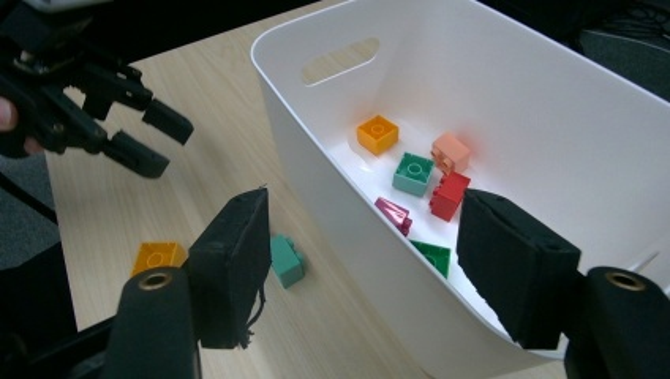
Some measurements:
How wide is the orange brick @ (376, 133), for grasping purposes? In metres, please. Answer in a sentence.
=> The orange brick @ (376, 133) is roughly 0.039 metres across.
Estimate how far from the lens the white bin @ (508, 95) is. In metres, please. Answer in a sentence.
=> The camera sees the white bin @ (508, 95) at a depth of 0.277 metres.
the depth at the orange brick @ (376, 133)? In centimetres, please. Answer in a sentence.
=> Seen from the camera, the orange brick @ (376, 133) lies at a depth of 35.4 centimetres.
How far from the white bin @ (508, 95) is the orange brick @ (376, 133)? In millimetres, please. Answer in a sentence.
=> Going straight from the orange brick @ (376, 133) to the white bin @ (508, 95) covers 125 millimetres.
